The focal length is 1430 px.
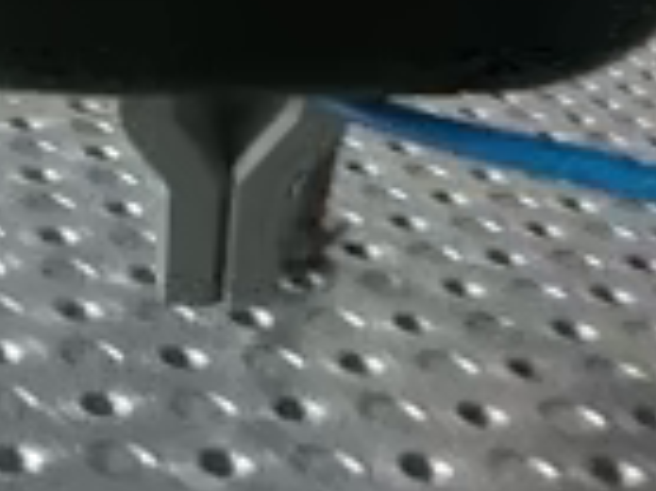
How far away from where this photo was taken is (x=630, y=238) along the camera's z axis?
0.970 feet

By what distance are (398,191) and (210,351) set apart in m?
0.09

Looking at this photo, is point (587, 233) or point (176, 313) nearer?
point (176, 313)

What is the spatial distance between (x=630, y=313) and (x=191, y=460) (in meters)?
0.10

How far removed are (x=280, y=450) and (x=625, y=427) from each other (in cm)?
5.6

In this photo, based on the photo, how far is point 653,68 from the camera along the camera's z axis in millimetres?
425

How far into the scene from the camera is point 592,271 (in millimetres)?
277

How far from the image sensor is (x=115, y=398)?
0.659 ft

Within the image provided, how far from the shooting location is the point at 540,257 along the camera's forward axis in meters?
0.28

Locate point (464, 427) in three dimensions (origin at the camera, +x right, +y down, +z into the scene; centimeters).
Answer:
(1.9, 2.6, 21.3)

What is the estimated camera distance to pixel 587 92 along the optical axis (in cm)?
39.1

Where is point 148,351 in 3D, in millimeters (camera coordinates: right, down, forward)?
(-27, 16, 215)

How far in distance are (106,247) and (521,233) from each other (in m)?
0.09

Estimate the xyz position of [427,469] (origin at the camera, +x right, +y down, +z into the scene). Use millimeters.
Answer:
(13, 31, 202)

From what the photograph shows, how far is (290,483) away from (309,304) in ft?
0.18

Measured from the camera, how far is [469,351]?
0.775ft

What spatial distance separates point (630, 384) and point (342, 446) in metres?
0.06

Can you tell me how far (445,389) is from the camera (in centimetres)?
22.3

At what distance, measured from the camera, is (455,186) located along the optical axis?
0.31m
